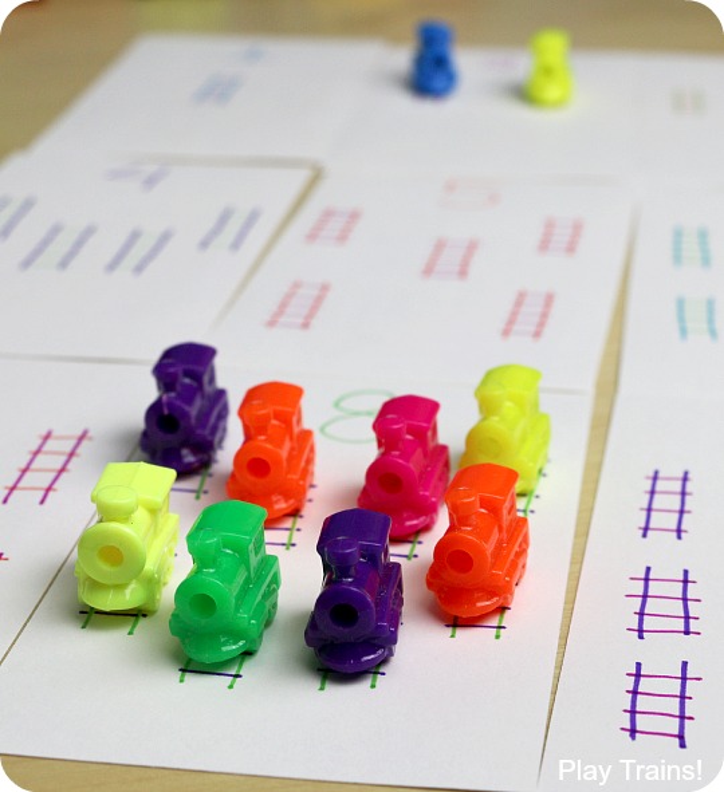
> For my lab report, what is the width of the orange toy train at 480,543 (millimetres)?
20 millimetres
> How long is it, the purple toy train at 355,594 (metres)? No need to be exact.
0.04 metres
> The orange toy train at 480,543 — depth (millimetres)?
482 millimetres
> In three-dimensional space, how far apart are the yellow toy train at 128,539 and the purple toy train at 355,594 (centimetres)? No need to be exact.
5 centimetres
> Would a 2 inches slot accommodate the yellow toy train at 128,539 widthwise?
yes
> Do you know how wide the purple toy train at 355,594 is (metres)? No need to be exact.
0.02 metres
